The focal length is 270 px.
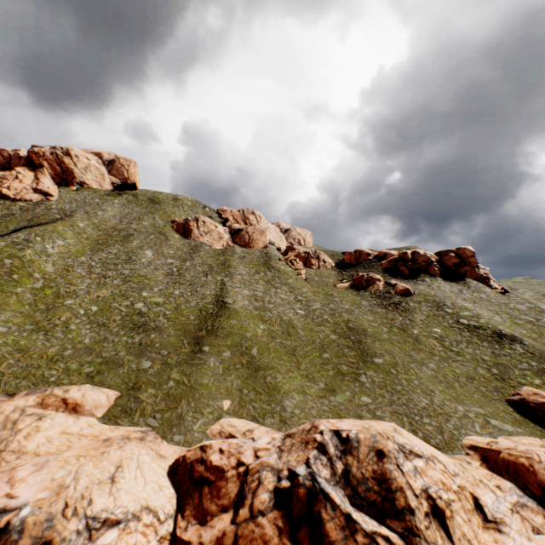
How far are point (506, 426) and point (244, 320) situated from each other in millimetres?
29730

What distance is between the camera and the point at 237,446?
1706cm

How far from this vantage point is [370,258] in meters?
66.8

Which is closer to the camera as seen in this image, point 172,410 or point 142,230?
point 172,410

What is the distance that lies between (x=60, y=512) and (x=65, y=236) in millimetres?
51134

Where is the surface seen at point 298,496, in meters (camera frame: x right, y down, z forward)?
(1.31, 11.29, 13.76)

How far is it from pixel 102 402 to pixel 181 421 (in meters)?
7.33

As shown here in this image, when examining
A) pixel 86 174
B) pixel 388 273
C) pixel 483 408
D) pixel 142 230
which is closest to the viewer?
pixel 483 408

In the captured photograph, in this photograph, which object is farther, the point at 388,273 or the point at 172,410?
the point at 388,273

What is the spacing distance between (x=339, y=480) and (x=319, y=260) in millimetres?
55393

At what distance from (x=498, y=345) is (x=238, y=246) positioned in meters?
52.7

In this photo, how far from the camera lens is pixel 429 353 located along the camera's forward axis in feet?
118

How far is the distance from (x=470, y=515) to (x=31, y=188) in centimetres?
9209

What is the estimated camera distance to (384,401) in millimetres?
26984

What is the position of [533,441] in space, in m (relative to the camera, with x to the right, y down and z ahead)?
(21.79, 14.11, 22.75)

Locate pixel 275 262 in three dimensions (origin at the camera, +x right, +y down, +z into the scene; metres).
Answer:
(0.67, -2.19, 60.91)

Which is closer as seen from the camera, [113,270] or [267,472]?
[267,472]

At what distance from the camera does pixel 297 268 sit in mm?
61250

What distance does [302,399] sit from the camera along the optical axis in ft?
88.0

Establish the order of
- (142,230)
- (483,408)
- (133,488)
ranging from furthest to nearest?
(142,230) → (483,408) → (133,488)

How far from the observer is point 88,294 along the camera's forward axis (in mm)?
40531

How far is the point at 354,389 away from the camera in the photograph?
2855cm

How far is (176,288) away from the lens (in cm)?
4609
